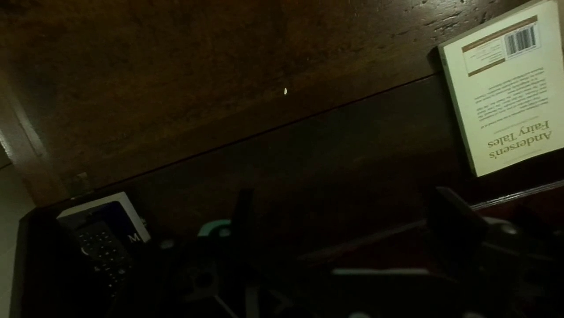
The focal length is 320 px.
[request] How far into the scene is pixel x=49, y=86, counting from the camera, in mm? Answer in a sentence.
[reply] Looking through the camera, pixel x=49, y=86 is about 451 millimeters away.
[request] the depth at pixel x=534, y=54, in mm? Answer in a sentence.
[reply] From where the picture was taken, pixel x=534, y=54 is about 401 millimeters away.
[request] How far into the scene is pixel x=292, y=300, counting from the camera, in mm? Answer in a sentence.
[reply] Pixel x=292, y=300 sits 79 millimeters from the camera.
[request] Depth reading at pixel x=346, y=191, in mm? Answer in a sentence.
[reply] From the look of it, pixel x=346, y=191 is 502 millimeters from the camera.
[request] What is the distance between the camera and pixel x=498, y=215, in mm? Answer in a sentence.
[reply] Pixel x=498, y=215 has a depth from the camera of 509 millimeters.
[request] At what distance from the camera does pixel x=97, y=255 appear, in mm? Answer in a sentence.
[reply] The distance between the lens and pixel x=97, y=255 is 487 millimeters.
